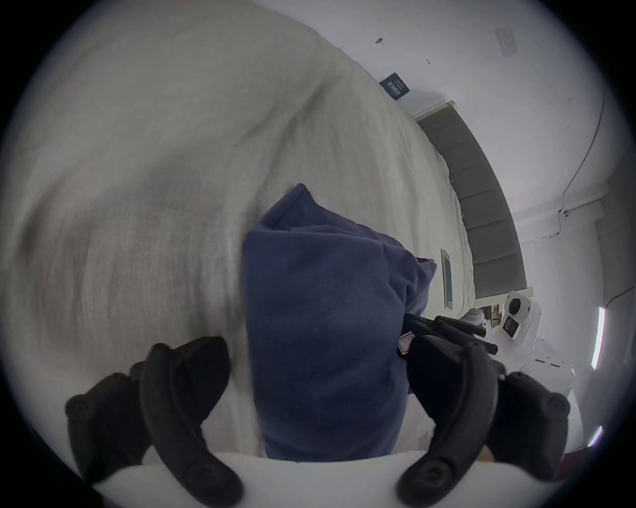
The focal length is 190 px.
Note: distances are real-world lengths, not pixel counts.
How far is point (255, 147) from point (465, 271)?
2.763 ft

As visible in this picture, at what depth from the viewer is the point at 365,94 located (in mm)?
330

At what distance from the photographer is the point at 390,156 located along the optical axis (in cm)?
29.7

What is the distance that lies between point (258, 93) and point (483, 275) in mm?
974

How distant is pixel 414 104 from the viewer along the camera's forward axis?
0.857 meters

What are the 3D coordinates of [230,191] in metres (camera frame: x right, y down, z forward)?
(-0.050, -0.036, 0.097)

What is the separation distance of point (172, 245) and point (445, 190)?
884 mm

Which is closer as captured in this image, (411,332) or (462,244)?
(411,332)

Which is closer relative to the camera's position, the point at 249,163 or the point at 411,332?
the point at 249,163

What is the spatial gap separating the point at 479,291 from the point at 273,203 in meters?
0.940

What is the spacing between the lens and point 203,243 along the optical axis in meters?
0.083

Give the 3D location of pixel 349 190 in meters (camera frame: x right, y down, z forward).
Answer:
(0.032, -0.064, 0.181)

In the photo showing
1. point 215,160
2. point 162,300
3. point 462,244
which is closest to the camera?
point 162,300

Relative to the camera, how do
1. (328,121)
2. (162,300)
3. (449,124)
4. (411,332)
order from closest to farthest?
(162,300) → (411,332) → (328,121) → (449,124)

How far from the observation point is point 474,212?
0.679m

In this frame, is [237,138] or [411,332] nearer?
[237,138]

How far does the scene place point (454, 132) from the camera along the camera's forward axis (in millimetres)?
734

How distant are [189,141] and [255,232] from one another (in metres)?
0.071

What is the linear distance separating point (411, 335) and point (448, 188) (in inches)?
34.25

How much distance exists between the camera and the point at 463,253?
64.6 centimetres

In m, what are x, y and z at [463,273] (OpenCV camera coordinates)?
(0.591, 0.076, 0.615)

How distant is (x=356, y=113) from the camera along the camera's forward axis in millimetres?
248

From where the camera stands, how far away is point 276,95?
0.135 meters
